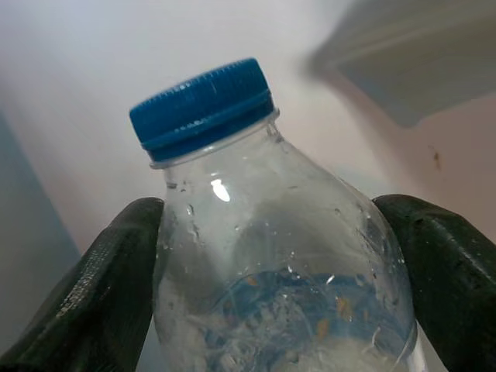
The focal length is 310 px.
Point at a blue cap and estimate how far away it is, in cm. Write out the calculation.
Pixel: (202, 101)
Endpoints: (138, 138), (266, 83)
Apparent size = sqrt((266 - 138)^2 + (138 - 83)^2) = 139 px
Actual size ≈ 3.0 cm
Distance from the camera = focal length * actual size / apparent size = 310 * 3.0 / 139 = 6.7 cm
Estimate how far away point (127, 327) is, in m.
0.072
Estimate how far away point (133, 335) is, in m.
0.075
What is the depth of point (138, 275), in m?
0.071
